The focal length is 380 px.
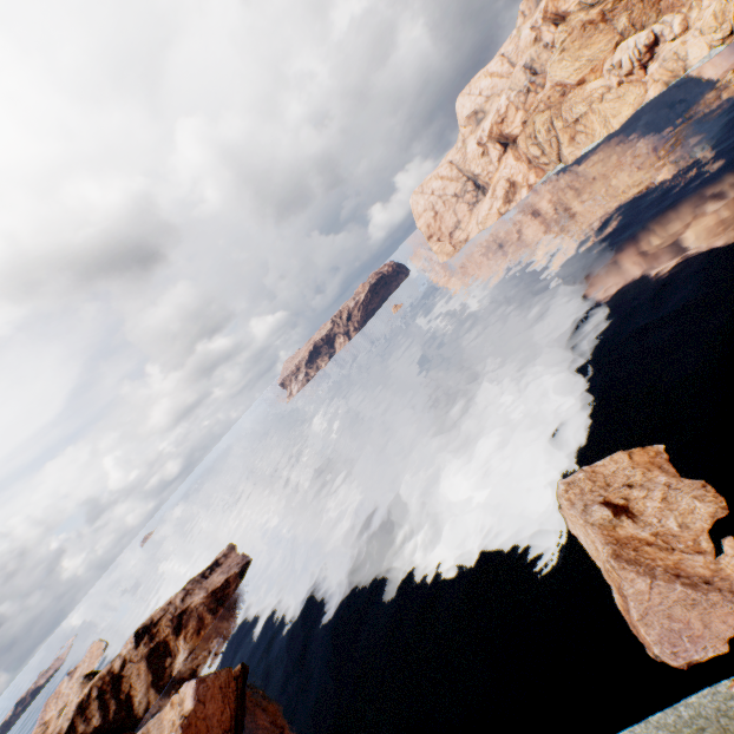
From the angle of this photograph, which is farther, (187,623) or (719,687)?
(187,623)

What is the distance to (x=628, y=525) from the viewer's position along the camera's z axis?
2479cm

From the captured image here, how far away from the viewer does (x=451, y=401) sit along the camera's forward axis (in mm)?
59779

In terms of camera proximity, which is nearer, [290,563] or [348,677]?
[348,677]

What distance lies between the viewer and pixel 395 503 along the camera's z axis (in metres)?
50.8

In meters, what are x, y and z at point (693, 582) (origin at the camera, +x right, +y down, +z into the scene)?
(17.76, 11.74, 20.56)

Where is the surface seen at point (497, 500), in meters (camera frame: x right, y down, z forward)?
(12.84, 13.21, 37.06)

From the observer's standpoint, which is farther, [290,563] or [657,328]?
[290,563]

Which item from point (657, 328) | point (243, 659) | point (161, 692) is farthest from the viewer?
point (161, 692)

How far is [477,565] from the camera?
33.2m

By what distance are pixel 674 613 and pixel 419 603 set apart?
68.6 feet

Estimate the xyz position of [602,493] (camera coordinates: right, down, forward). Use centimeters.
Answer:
(1729, 935, 2775)

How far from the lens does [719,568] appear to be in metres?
20.8

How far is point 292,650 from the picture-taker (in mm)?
44961

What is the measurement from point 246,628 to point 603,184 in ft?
340

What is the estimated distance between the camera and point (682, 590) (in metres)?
20.4

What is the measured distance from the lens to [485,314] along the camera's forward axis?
75.5m

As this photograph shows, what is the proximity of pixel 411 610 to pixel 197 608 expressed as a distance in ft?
180

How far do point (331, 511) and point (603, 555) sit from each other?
157 ft

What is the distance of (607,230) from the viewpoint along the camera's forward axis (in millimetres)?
60949

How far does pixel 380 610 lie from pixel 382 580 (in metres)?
3.45

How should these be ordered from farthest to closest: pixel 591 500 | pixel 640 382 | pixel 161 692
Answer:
pixel 161 692, pixel 640 382, pixel 591 500

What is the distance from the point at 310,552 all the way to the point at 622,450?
47153mm
